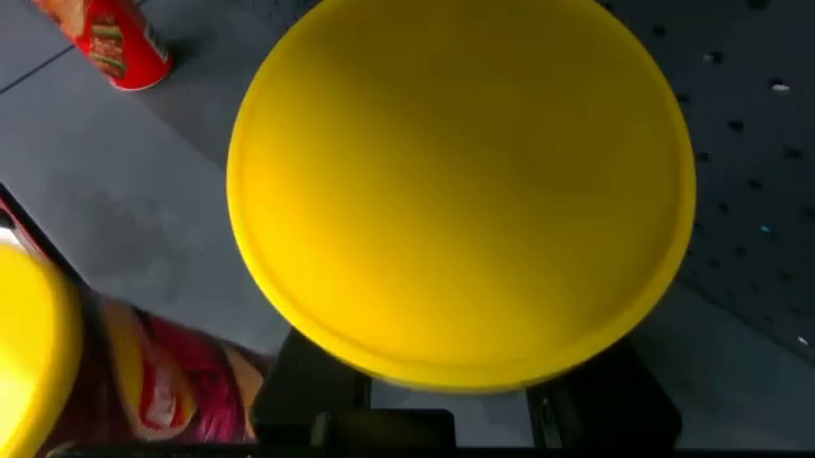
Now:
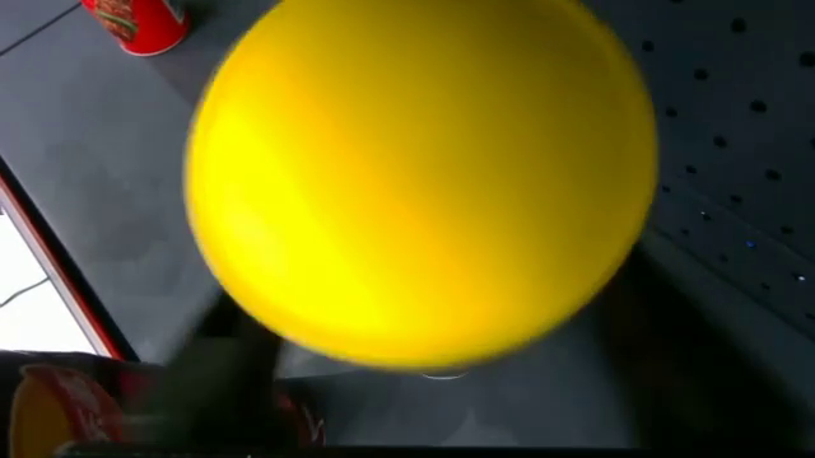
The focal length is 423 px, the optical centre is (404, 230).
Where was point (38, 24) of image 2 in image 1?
[30, 69]
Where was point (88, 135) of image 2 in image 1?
[85, 166]
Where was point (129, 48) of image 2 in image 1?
[119, 85]
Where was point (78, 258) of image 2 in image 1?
[85, 276]
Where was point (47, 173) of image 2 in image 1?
[50, 202]
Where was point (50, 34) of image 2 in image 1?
[42, 78]
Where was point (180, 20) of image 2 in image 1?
[164, 59]
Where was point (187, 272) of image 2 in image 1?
[187, 280]
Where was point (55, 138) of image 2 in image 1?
[54, 170]
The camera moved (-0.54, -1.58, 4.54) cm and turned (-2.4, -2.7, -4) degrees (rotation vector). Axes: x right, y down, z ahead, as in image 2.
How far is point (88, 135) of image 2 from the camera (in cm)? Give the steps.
In image 1: (85, 166)
Lens distortion: small
Corrected for the turn = (85, 166) rotated by (2.4, 2.7, 4) degrees = (118, 129)
Parallax in x = 118 - 88 = 30 px
Pixels from centre = 118 - 404 = -286 px
Depth = (focal length · move right - pixels from centre · move ahead) / parallax = (423 · (-0.54) - (-286) · 4.54) / 30 = (-228.42 - (-1298.44)) / 30 = 1070.02 / 30 = 35.7 cm
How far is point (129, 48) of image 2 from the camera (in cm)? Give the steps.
In image 1: (119, 85)
Lens distortion: small
Corrected for the turn = (119, 85) rotated by (2.4, 2.7, 4) degrees = (154, 51)
Parallax in x = 154 - 129 = 25 px
Pixels from centre = 154 - 404 = -250 px
Depth = (focal length · move right - pixels from centre · move ahead) / parallax = (423 · (-0.54) - (-250) · 4.54) / 25 = (-228.42 - (-1135)) / 25 = 906.58 / 25 = 36.3 cm
